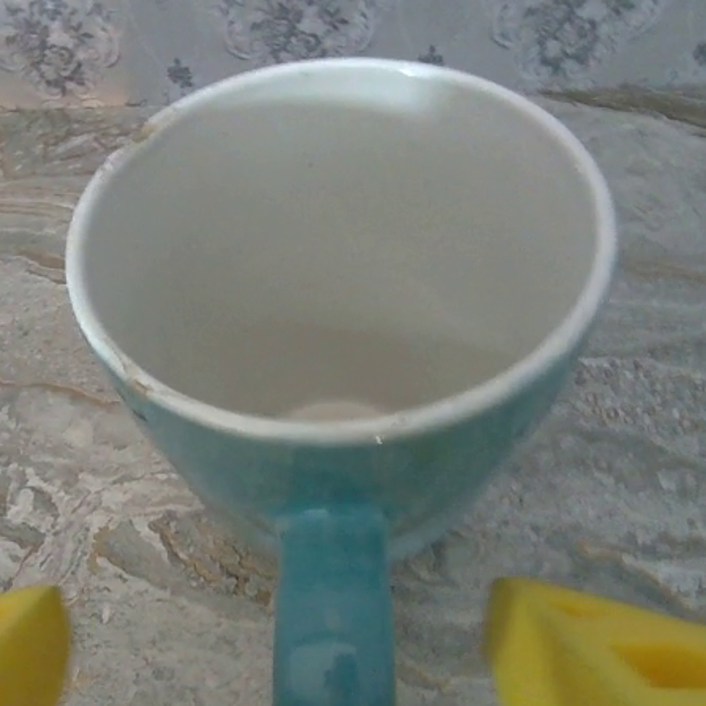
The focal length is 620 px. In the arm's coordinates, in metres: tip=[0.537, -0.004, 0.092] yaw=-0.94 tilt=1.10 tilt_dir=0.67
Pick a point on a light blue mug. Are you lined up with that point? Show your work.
Light blue mug: pixel (322, 387)
Going straight down, the gripper lands at: (277, 613)
Gap right in the picture ≈ 0.010 m
Gap up in the picture ≈ 0.076 m
Picture right, in the arm's axes = (cos(yaw), sin(yaw)) = (cos(-0.94), sin(-0.94)) = (0.590, -0.808)
Picture up, in the arm's axes = (-sin(yaw), cos(yaw)) = (0.808, 0.590)
Move = gap right × picture right + gap up × picture up = 0.010 × (0.590, -0.808) + 0.076 × (0.808, 0.590) = (0.067, 0.037) m
Target = tip + move = (0.537, -0.004) + (0.067, 0.037) = (0.604, 0.033) m
Distance to move = √(0.067² + 0.037²) = 0.077 m
Lined up (within 0.02 m)? 0.077 ≥ 0.02, so no
